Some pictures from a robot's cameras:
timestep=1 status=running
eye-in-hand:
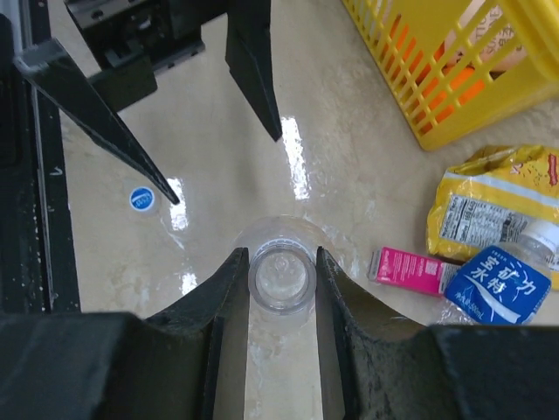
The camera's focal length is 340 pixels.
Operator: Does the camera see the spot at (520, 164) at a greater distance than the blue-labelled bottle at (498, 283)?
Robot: yes
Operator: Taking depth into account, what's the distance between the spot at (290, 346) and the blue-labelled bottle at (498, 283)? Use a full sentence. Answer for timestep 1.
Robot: The distance of the spot at (290, 346) from the blue-labelled bottle at (498, 283) is about 21.6 centimetres.
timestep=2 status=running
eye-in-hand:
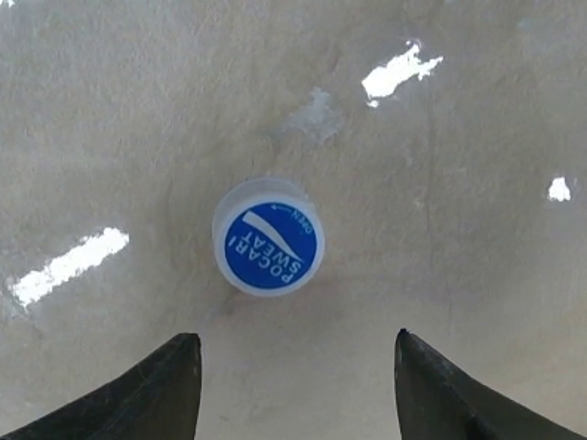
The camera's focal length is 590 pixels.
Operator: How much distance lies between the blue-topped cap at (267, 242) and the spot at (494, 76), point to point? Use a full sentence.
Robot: Taking depth into account, the blue-topped cap at (267, 242) and the spot at (494, 76) are 7.7 centimetres apart.
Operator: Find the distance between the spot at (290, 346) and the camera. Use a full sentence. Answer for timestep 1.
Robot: The spot at (290, 346) appears at a camera distance of 37.6 centimetres.
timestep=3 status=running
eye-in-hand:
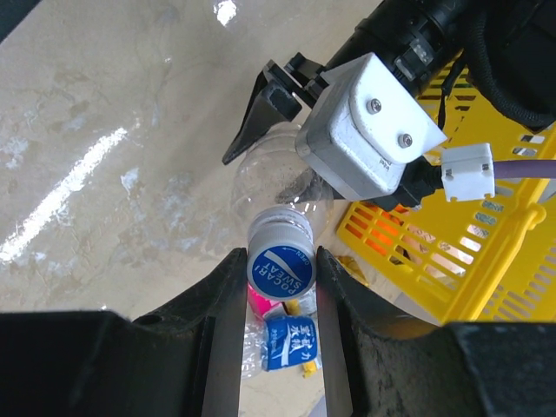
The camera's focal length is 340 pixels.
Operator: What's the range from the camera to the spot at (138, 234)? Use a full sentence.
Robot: The distance from the camera to the spot at (138, 234) is 37.1 centimetres.
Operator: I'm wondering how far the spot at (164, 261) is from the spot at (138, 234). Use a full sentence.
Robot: From the spot at (138, 234) to the spot at (164, 261) it is 4.8 centimetres.
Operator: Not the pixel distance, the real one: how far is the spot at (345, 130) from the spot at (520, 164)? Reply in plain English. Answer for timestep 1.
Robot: Straight-line distance, the spot at (345, 130) to the spot at (520, 164): 19.3 centimetres.
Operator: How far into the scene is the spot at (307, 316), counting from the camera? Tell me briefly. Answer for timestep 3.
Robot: The spot at (307, 316) sits 49.4 centimetres from the camera.
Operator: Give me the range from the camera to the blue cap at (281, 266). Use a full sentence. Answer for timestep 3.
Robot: Seen from the camera, the blue cap at (281, 266) lies at a depth of 13.7 centimetres.
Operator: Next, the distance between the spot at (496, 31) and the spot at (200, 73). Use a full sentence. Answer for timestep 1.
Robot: Taking depth into account, the spot at (496, 31) and the spot at (200, 73) are 32.6 centimetres apart.
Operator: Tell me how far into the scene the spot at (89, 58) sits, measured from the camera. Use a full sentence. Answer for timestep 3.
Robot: The distance from the camera to the spot at (89, 58) comes out to 29.5 centimetres.
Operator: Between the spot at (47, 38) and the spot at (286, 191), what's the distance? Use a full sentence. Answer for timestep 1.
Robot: The Euclidean distance from the spot at (47, 38) to the spot at (286, 191) measures 36.4 centimetres.
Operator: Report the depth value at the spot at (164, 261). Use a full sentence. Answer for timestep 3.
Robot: The estimated depth of the spot at (164, 261) from the camera is 39.9 centimetres.
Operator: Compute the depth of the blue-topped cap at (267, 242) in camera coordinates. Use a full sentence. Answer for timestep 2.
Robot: Along the camera's viewing axis, the blue-topped cap at (267, 242) is 15.3 centimetres out.
